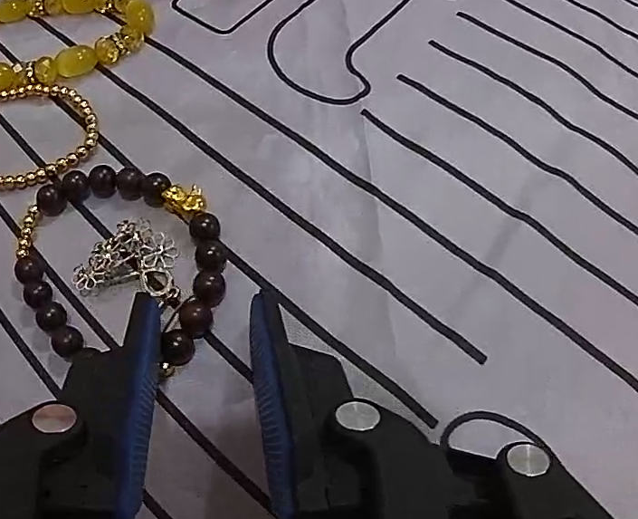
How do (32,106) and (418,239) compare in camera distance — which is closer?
(418,239)

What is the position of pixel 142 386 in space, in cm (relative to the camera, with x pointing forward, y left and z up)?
(8.7, 2.8, -2.1)

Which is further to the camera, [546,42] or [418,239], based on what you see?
[546,42]

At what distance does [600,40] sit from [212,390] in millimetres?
165

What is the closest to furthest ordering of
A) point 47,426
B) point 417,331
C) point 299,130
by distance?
point 47,426 → point 417,331 → point 299,130

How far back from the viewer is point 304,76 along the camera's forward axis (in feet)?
0.54

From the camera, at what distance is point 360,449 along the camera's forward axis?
77mm

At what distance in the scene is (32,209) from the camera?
0.14 meters

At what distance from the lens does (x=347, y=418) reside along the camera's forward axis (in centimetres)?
8.1

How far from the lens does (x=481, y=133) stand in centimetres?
15.2

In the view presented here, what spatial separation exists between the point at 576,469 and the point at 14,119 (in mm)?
191

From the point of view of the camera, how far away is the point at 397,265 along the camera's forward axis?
0.14m

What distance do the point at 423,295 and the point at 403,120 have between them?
52 millimetres

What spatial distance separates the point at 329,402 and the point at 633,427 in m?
0.08

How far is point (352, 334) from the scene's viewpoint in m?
0.13

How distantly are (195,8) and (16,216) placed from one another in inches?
3.73

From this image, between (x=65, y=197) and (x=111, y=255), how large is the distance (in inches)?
0.98

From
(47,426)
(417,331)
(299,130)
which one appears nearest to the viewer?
(47,426)

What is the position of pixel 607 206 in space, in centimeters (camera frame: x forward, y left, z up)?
(14.1, -8.1, 1.1)

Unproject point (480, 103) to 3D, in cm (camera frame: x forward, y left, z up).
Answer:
(15.7, -4.9, 4.4)

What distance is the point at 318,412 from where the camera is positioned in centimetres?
8.6

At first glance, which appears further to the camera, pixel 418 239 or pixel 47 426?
pixel 418 239

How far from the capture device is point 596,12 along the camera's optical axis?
17.3cm
